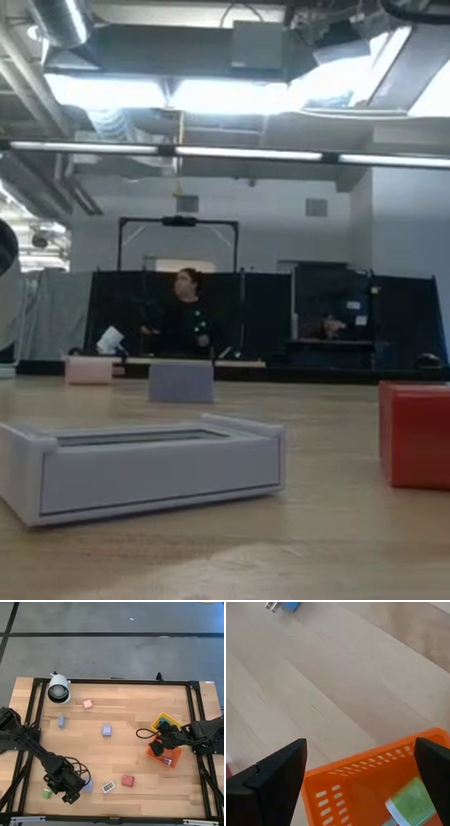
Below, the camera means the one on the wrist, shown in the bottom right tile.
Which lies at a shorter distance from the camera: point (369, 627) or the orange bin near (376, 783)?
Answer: Going with the orange bin near (376, 783).
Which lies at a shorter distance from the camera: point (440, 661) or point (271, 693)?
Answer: Going with point (440, 661).
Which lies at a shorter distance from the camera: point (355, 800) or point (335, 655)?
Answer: Going with point (355, 800).
